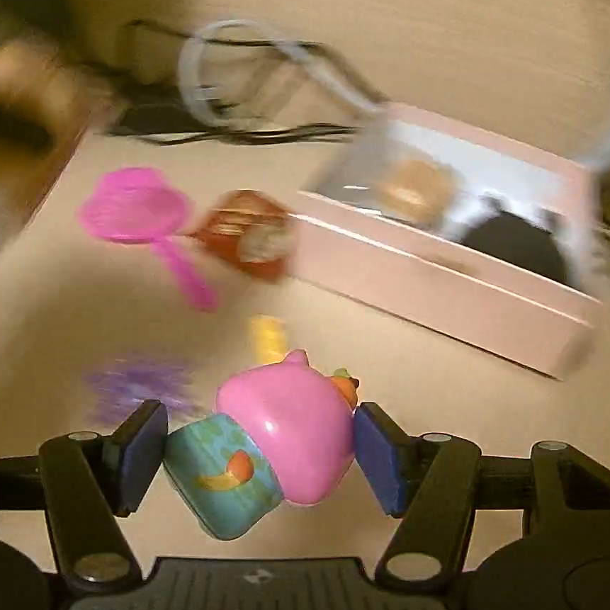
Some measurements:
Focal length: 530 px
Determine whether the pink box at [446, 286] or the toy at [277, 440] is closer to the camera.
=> the toy
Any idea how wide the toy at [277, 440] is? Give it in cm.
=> 3.7cm
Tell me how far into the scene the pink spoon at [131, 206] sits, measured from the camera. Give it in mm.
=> 388mm
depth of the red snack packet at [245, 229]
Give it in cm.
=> 38.1cm
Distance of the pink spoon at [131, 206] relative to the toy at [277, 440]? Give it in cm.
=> 29.8cm
